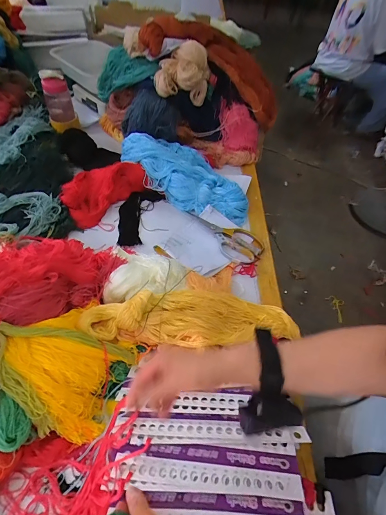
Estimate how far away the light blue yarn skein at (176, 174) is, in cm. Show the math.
Endpoints: (129, 134), (244, 224)
Physical size ≈ 39.6 cm
Apparent size = √((244 − 129)² + (224 − 134)²) = 146 px
Focal length ≈ 300 px
Distance = focal length × physical size ÷ apparent size = 300 × 39.6 ÷ 146 = 81.4 cm
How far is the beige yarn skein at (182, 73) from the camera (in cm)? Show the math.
Endpoints: (194, 40), (194, 105)
Physical size ≈ 18.6 cm
Apparent size = 105 − 40 = 65 px
Distance = focal length × physical size ÷ apparent size = 300 × 18.6 ÷ 65 = 85.8 cm
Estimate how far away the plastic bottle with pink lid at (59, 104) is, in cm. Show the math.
Endpoints: (48, 69), (63, 132)
Physical size ≈ 18.7 cm
Apparent size = √((63 − 48)² + (132 − 69)²) = 65 px
Distance = focal length × physical size ÷ apparent size = 300 × 18.7 ÷ 65 = 86.3 cm
